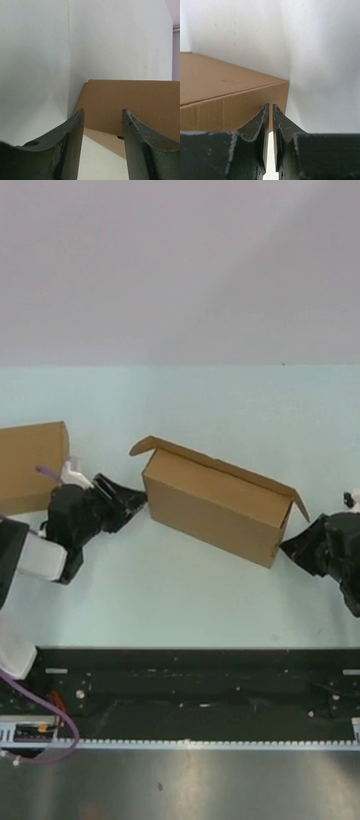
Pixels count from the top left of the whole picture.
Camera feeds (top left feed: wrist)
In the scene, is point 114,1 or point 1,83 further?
point 114,1

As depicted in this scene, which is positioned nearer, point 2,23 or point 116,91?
point 2,23

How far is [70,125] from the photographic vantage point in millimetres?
103

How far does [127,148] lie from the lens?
11.3 cm

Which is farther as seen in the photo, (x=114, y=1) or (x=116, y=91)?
(x=114, y=1)

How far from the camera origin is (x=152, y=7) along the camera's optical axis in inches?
17.67

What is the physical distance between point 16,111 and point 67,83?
2.49 inches

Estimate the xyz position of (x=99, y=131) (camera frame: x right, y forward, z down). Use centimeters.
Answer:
(0.9, 15.7, 4.0)

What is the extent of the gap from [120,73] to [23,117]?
0.621 feet

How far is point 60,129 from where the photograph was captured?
9.7cm

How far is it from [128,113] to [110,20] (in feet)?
0.611

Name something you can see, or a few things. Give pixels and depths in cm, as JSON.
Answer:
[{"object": "box", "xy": [157, 104], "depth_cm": 14.2}]

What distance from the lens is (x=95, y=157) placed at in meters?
0.226

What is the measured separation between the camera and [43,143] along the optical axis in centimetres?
7.6

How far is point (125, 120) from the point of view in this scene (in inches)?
4.91

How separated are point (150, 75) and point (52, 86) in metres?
0.341

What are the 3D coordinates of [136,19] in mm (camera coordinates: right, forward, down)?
(104, 353, -156)

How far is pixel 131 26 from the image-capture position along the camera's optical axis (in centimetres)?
32.9
